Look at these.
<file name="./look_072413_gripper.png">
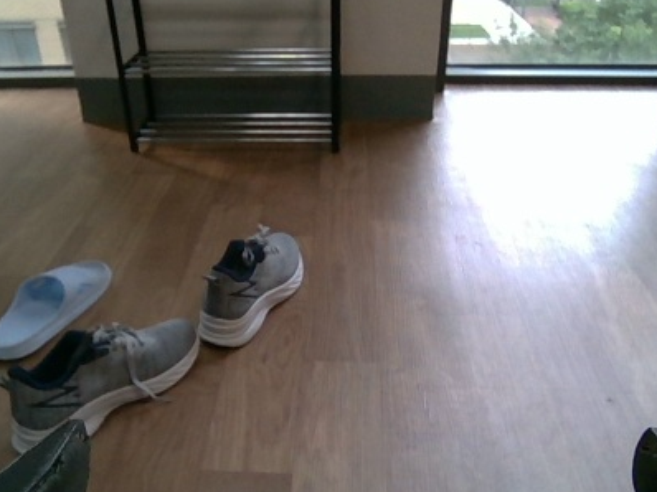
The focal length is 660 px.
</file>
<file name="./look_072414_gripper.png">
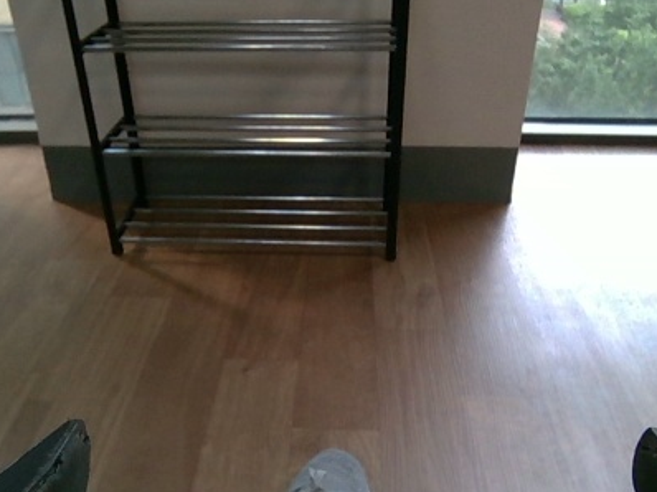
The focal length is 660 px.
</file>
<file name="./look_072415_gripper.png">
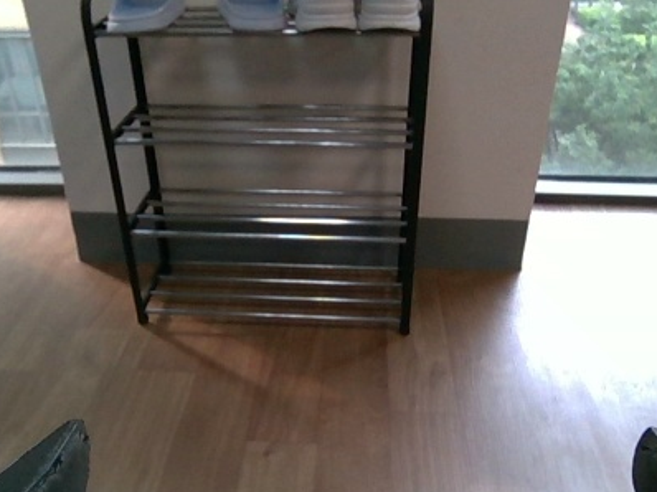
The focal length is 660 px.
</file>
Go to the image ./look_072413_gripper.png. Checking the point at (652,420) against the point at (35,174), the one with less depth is the point at (652,420).
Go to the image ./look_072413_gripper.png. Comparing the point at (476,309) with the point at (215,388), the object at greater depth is the point at (476,309).
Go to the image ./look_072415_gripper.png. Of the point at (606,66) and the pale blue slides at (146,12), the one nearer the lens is the pale blue slides at (146,12).
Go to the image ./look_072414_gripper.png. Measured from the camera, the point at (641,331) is ninety-eight centimetres away.
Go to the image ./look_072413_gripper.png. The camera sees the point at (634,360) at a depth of ninety centimetres.
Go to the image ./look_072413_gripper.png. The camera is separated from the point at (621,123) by one hundred seventy-seven centimetres.
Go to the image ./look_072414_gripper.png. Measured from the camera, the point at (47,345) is ninety-two centimetres away.
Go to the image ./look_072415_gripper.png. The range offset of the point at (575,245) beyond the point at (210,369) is forty-one centimetres.
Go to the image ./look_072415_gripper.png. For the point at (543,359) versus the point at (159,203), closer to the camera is the point at (543,359).
